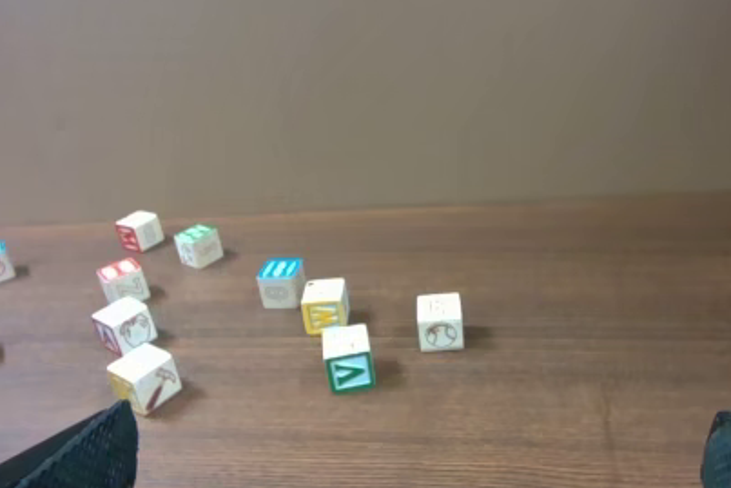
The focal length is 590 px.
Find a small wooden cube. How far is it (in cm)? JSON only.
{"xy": [142, 372], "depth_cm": 36.8}
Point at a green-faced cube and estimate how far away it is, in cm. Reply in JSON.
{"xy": [347, 358], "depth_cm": 36.9}
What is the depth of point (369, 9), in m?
0.551
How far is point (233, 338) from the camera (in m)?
0.444
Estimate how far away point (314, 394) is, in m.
0.378
